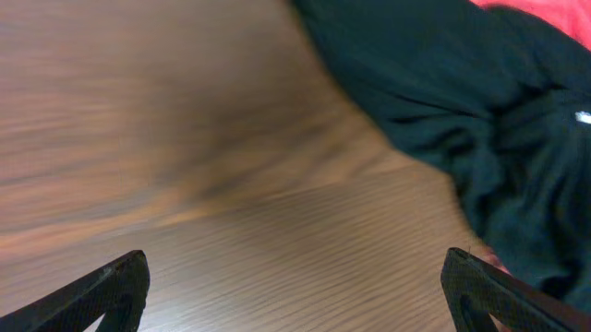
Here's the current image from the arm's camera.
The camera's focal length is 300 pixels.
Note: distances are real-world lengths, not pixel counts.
Checking: how far is the spot at column 191, row 315 from the spot at column 348, row 57? Round it. Reply in plain English. approx 22 cm
Can you tell how far the spot at column 372, row 94 is from the camera? Round it. Reply in plain English. The spot at column 372, row 94 sits about 25 cm away.
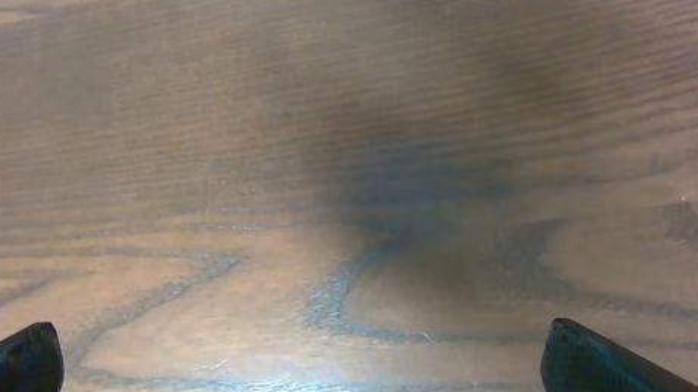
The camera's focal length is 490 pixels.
Checking: how far is the spot at column 302, row 249 from the spot at column 544, row 202? Round it. Reply in plain English. approx 12 cm
Can you tell how far the spot at column 306, row 278 is from the camera? Round it. Reply in plain English. The spot at column 306, row 278 sits about 25 cm away.
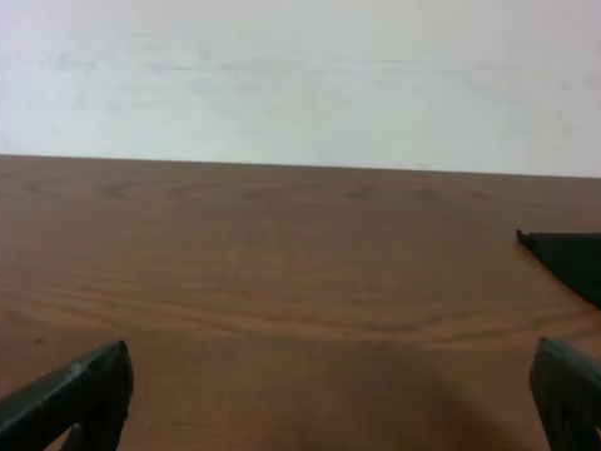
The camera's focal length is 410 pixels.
Checking: how far is the spot at column 385, row 24 from the spot at column 498, row 129? Round it. Reply in plain English. approx 22 cm
Can you tell how far the spot at column 383, row 223 is from the camera? Round it. Reply in plain English. The spot at column 383, row 223 sits about 47 cm away.
